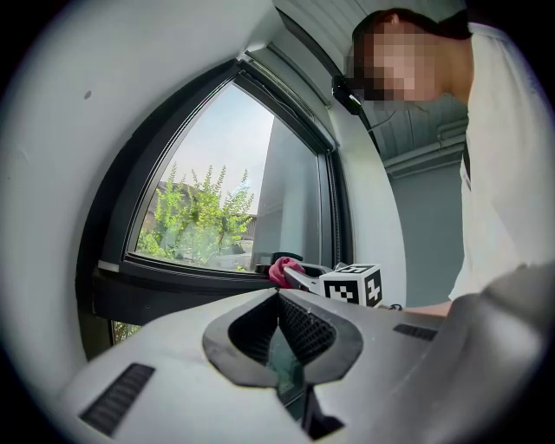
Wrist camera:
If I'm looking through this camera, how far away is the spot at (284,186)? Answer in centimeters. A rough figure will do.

The depth of the spot at (284,186) is 55 cm.

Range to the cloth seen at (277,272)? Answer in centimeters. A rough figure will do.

Measured from the camera, the cloth seen at (277,272) is 29 cm away.

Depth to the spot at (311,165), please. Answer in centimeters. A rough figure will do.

The depth of the spot at (311,165) is 78 cm.

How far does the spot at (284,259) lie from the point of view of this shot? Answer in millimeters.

In this image, the depth of the spot at (284,259) is roughly 322 mm.

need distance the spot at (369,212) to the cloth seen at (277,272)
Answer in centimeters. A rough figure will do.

From the spot at (369,212) to the cloth seen at (277,272) it is 53 cm.

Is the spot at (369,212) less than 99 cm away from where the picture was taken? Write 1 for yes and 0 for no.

1

